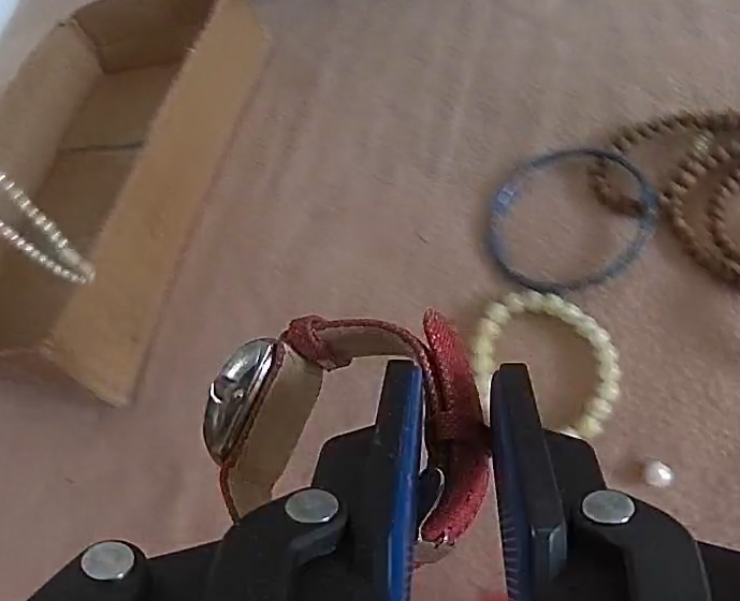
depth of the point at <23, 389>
roughly 13.4 in
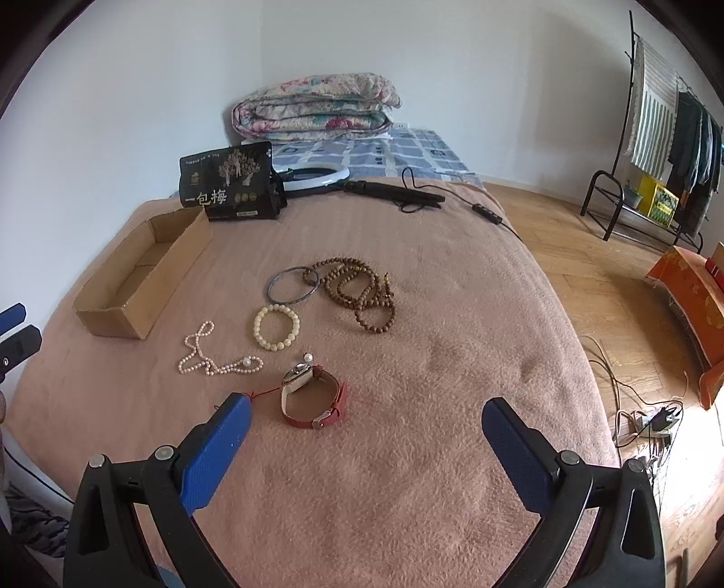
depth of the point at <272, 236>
roughly 17.4 in
